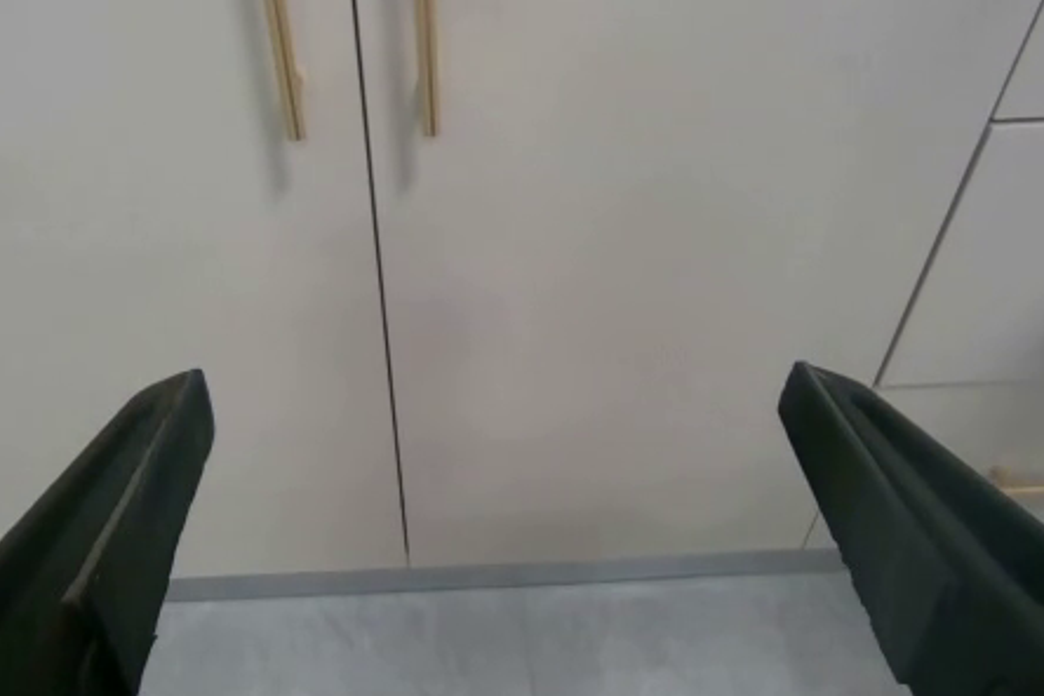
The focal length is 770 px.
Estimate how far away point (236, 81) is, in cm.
47.9
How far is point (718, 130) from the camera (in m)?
0.51
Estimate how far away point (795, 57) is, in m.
0.47
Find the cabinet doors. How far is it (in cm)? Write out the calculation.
Position in the image: (636, 278)
Opposite edges: (389, 278), (913, 278)
Size in pixels = 913 − 389 = 524 px
True size ≈ 40.1 cm
Distance from the camera = focal length × true size ÷ size in pixels = 770 × 40.1 ÷ 524 = 58.9 cm
